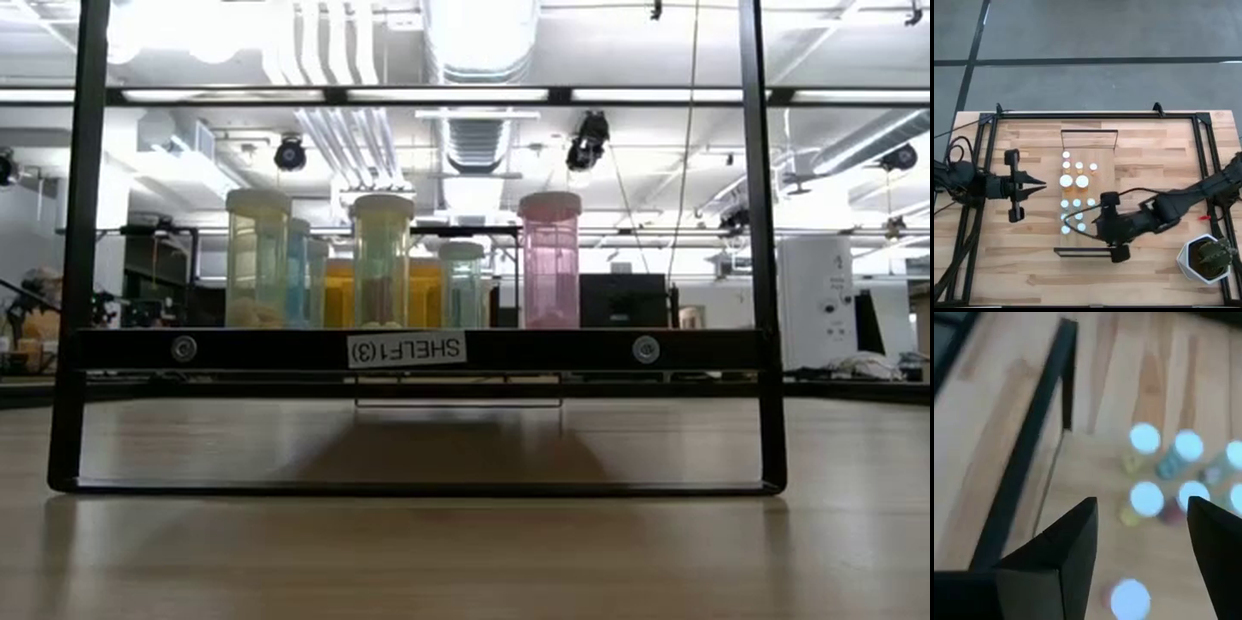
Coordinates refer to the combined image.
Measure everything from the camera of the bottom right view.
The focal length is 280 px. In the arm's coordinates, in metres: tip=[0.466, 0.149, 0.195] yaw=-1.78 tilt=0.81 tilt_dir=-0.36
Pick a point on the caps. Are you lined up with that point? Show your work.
Caps: pixel (1146, 495)
Going straight down, the gripper lands at: (1107, 558)
Gap right in the picture ≈ 0.022 m
Gap up in the picture ≈ 0.039 m
Picture right, in the arm's axes = (cos(yaw), sin(yaw)) = (cos(-1.78), sin(-1.78)) = (-0.208, -0.978)
Picture up, in the arm's axes = (-sin(yaw), cos(yaw)) = (0.978, -0.208)
Move = gap right * picture right + gap up * picture up = 0.022 * (-0.208, -0.978) + 0.039 * (0.978, -0.208) = (0.034, -0.030) m
Target = tip + move = (0.466, 0.149) + (0.034, -0.030) = (0.500, 0.119) m
Distance to move = sqrt(0.034^2 + (-0.030)^2) = 0.045 m
Lined up (within 0.02 m)? 0.045 >= 0.02, so no
